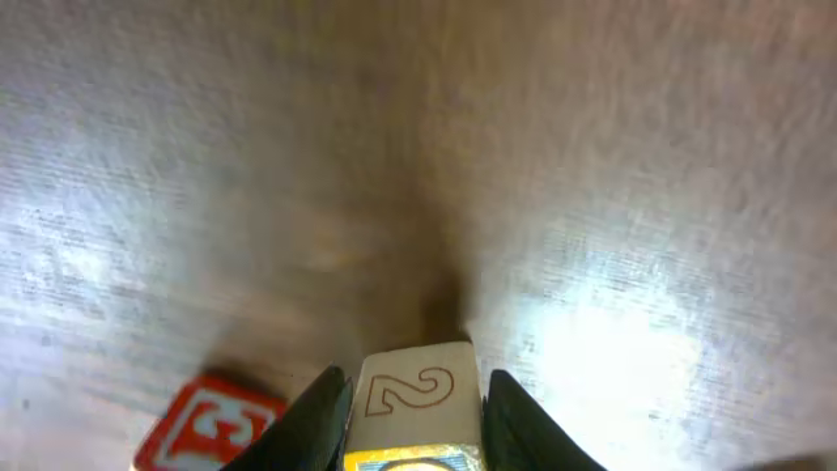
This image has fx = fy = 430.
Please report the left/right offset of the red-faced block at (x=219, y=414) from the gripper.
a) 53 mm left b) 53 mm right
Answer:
a
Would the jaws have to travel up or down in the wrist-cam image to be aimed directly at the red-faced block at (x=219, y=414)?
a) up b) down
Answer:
b
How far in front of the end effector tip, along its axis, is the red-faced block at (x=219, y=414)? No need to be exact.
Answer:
12 mm
